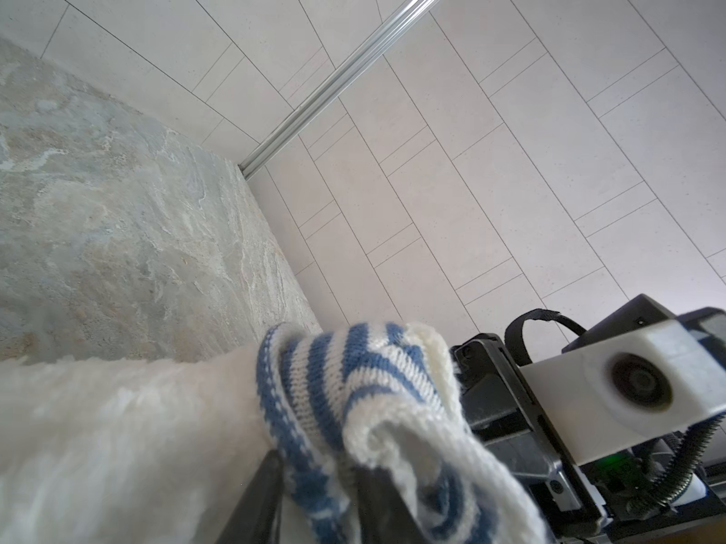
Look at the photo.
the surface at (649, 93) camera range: 26.0 inches.
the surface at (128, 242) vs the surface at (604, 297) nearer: The surface at (128, 242).
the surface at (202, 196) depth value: 21.7 inches.
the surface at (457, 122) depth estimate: 28.8 inches.
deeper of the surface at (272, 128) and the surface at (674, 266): The surface at (272, 128).
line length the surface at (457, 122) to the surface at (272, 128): 17.7 inches.
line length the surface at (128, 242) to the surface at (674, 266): 35.6 inches.
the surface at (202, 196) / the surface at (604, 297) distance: 31.6 inches.
